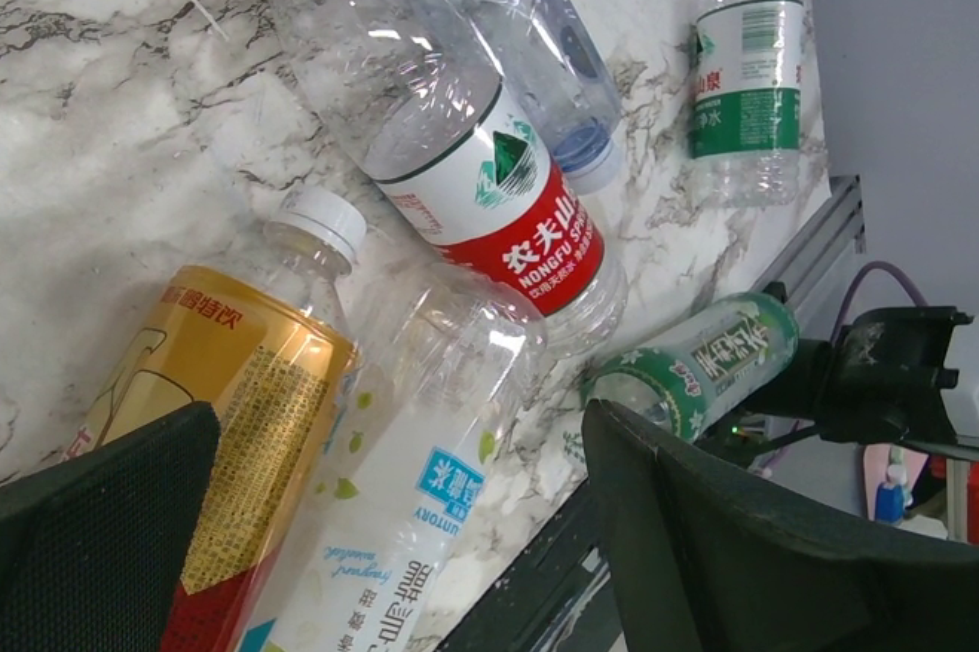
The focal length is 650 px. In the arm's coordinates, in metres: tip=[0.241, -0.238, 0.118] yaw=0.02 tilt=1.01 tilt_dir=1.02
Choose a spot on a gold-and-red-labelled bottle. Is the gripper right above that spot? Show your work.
Gold-and-red-labelled bottle: pixel (241, 346)
Going straight down, the gripper lands at: (296, 388)
Offset right in the image ≈ -0.015 m
Offset up in the image ≈ 0.012 m
Image right, in the arm's axes = (cos(yaw), sin(yaw)) = (cos(0.02), sin(0.02)) = (1.000, 0.020)
Image up, in the arm's axes = (-sin(yaw), cos(yaw)) = (-0.020, 1.000)
Move = offset right × image right + offset up × image up = -0.015 × (1.000, 0.020) + 0.012 × (-0.020, 1.000) = (-0.015, 0.012) m
New position = tip + move = (0.241, -0.238) + (-0.015, 0.012) = (0.226, -0.226) m
Length of the move = √((-0.015)² + 0.012²) = 0.019 m
Lined up (within 0.02 m)? 0.019 < 0.02, so yes
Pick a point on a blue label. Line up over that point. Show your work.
Blue label: pixel (452, 481)
Going straight down, the gripper lands at: (296, 388)
Offset right in the image ≈ 0.063 m
Offset up in the image ≈ -0.040 m
Image right, in the arm's axes = (cos(yaw), sin(yaw)) = (cos(0.02), sin(0.02)) = (1.000, 0.020)
Image up, in the arm's axes = (-sin(yaw), cos(yaw)) = (-0.020, 1.000)
Move = offset right × image right + offset up × image up = 0.063 × (1.000, 0.020) + (-0.040) × (-0.020, 1.000) = (0.064, -0.039) m
New position = tip + move = (0.241, -0.238) + (0.064, -0.039) = (0.305, -0.277) m
Length of the move = √(0.064² + (-0.039)²) = 0.075 m
Lined up to begin with (within 0.02 m)? 0.075 ≥ 0.02, so no
